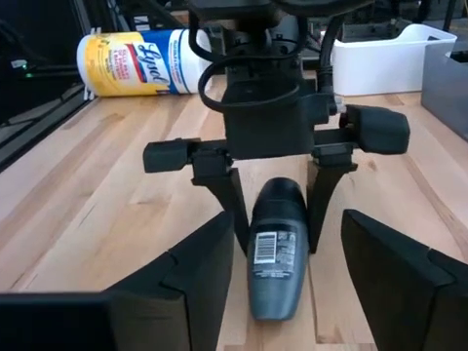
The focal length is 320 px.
Question: Does the dark grey oblong tube stretch wider than 7.6 cm?
Answer: No.

Question: Let me know the depth of the dark grey oblong tube.
Answer: 22.0 cm.

